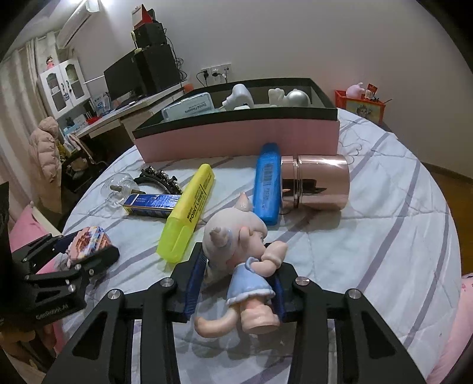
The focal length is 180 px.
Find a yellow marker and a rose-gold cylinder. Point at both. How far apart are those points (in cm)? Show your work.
Yellow marker: at (183, 219), depth ≈ 13.7 cm
Rose-gold cylinder: at (314, 182), depth ≈ 11.6 cm
Offset across the image ≈ 9.8 cm
Depth offset = 13.7 - 11.6 = 2.1 cm
Straight-line distance = √(offset across the image² + depth offset²) = √(9.8² + 2.1²) = 10.0 cm
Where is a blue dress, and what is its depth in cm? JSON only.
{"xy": [247, 284], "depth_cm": 7.6}
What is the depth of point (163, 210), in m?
0.163
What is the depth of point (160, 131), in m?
0.221
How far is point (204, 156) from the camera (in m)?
0.234
